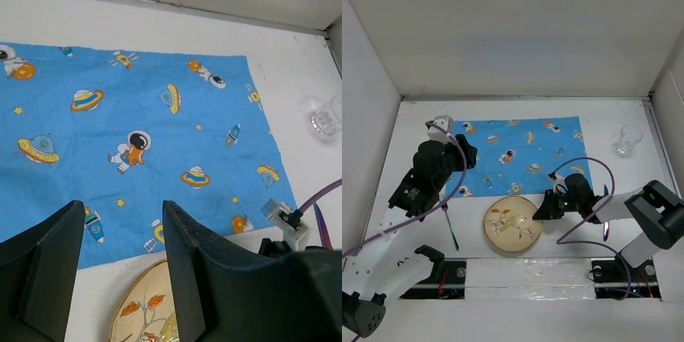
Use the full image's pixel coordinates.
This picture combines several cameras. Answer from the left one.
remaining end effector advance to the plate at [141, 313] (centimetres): 0.6
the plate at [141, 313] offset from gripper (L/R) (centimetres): right: 1.8
